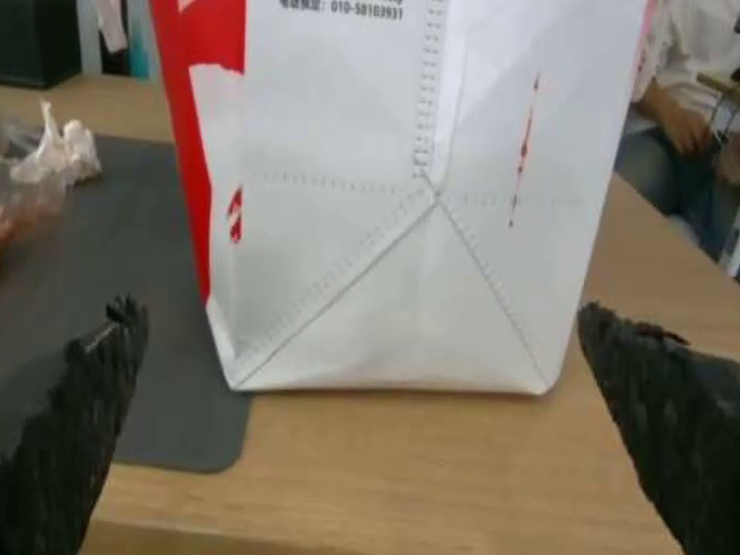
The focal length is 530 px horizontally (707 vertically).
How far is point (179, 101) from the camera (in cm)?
28.6
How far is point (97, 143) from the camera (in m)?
0.569
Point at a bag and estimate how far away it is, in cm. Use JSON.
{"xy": [397, 101], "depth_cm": 25.5}
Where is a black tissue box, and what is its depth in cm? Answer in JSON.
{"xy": [10, 34], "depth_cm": 68.5}
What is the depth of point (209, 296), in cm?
31.5
